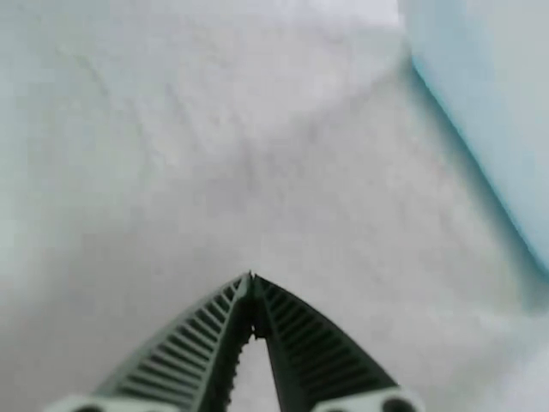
How much distance separates the camera from the spot at (x=79, y=315)?
6.5 inches
Please compute the straight-line distance between the spot at (x=212, y=100) and the spot at (x=79, y=315).
4.5 inches
Depth to the spot at (x=461, y=177), please.
6.8 inches
From where this photo was taken, how far away is the spot at (x=422, y=183)?
6.8 inches
Looking at this photo, what's the depth of the spot at (x=503, y=299)?
6.2 inches
Please estimate how far the spot at (x=503, y=299) lies from the spot at (x=423, y=292).
1.2 inches
What distance is the spot at (x=212, y=100) from the camera at?
7.5 inches
how far away is the spot at (x=423, y=292) from the camera in this shot
6.3 inches
